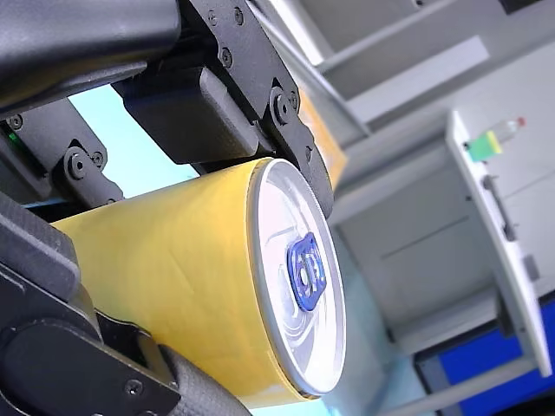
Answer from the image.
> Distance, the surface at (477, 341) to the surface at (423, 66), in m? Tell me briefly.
The distance of the surface at (477, 341) from the surface at (423, 66) is about 1.25 metres.
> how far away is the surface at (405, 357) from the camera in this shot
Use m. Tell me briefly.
The depth of the surface at (405, 357) is 2.57 metres.
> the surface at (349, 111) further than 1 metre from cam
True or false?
True
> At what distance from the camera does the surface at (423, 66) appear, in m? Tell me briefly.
In this image, the depth of the surface at (423, 66) is roughly 2.35 metres.
